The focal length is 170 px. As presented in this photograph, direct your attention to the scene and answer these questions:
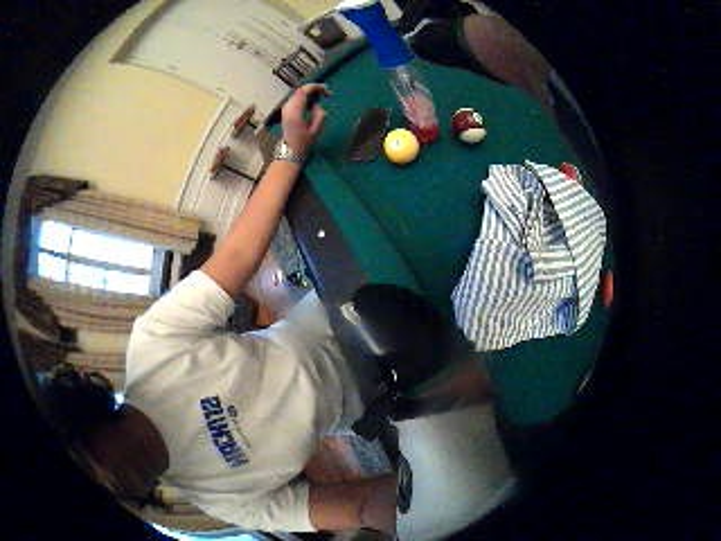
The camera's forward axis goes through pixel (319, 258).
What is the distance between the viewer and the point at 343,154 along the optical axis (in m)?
0.338

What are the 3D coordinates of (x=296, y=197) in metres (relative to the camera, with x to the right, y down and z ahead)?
(-0.051, -0.134, 0.367)

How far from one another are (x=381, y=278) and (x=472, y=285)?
11.2 cm

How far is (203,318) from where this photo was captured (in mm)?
237

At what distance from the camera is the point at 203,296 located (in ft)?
0.807

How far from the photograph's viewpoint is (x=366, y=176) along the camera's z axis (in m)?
0.299

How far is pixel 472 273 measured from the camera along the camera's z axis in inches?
6.32

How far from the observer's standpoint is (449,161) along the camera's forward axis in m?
0.211

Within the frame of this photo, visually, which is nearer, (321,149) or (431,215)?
(431,215)

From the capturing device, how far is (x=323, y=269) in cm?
29.2

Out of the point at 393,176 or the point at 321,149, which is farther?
the point at 321,149

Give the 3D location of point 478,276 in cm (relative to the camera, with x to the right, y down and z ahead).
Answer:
(18.1, 2.0, 15.4)

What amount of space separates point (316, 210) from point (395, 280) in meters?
0.195

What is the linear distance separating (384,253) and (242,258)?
236 millimetres

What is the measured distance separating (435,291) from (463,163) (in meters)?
0.203

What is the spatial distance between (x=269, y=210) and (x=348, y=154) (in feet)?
0.650

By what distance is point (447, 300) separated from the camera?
0.192m

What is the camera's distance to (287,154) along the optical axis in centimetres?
30.3

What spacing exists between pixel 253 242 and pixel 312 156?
21.8 centimetres

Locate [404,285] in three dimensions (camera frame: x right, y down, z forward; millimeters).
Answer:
(104, 33, 201)

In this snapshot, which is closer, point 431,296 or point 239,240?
point 431,296
